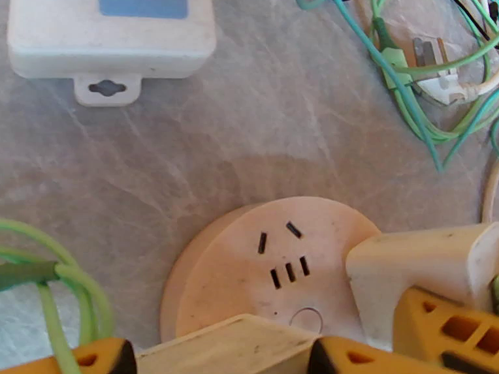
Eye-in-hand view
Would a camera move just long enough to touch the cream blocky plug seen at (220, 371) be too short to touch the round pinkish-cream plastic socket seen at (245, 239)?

yes

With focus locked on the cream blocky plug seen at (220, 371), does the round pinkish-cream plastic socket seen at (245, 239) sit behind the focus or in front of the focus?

behind the focus

